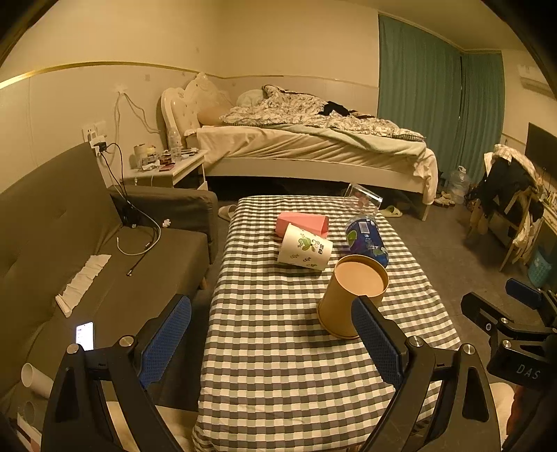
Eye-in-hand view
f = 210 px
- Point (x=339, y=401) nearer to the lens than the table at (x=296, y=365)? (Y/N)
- Y
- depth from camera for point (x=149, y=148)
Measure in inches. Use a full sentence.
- Seen from the camera, point (x=149, y=148) lies at a depth of 44.0in.
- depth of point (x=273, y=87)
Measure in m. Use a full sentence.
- From the viewpoint of this photo, point (x=273, y=87) is 1.686m away.
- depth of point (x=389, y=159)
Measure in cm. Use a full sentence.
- Point (x=389, y=159) lies at roughly 128.7cm from the camera.
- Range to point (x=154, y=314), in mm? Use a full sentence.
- In camera coordinates, point (x=154, y=314) has a depth of 507mm.
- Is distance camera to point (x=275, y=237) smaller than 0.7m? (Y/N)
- Y
